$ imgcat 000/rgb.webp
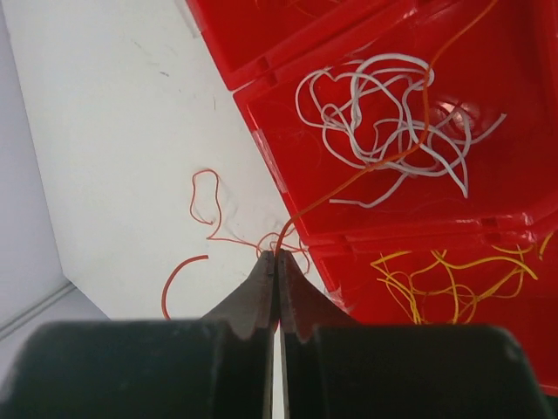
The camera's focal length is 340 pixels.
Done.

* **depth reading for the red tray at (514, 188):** 17.3 centimetres
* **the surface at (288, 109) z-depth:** 24.0 centimetres
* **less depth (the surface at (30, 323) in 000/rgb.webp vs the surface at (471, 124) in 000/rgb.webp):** The surface at (471, 124) in 000/rgb.webp
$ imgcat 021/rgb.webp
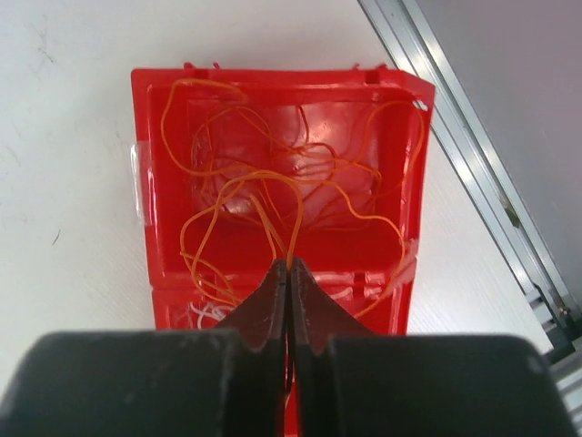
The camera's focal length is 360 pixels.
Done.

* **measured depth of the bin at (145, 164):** 18.8 centimetres
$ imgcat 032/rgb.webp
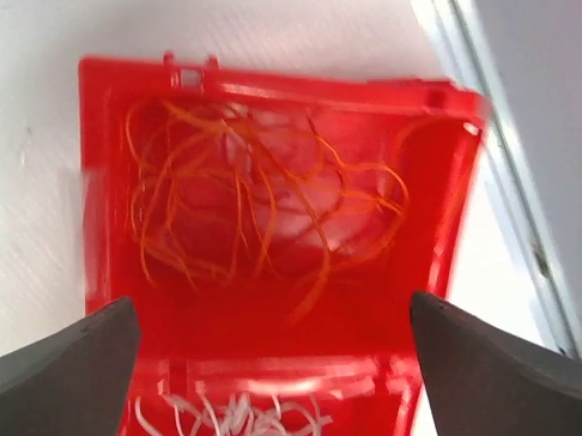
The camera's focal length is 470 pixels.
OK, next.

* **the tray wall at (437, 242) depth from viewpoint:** 23.8 centimetres
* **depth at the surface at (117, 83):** 15.3 centimetres
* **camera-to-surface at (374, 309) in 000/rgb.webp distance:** 28.2 centimetres
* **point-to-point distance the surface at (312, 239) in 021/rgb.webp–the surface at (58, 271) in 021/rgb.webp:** 21.0 centimetres
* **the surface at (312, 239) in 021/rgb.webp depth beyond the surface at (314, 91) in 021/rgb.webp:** 7.0 centimetres
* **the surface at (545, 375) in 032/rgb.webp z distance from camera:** 8.0 centimetres
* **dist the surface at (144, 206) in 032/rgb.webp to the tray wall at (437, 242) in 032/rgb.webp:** 14.9 centimetres
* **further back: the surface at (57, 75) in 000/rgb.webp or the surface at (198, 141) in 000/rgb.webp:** The surface at (57, 75) in 000/rgb.webp
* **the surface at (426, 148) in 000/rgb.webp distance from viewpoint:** 21.4 centimetres
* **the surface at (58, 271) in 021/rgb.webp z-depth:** 28.8 centimetres
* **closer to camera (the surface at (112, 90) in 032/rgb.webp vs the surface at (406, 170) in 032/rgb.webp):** The surface at (112, 90) in 032/rgb.webp
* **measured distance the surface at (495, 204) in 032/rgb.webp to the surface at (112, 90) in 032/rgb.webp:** 24.7 centimetres
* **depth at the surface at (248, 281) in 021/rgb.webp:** 21.0 centimetres
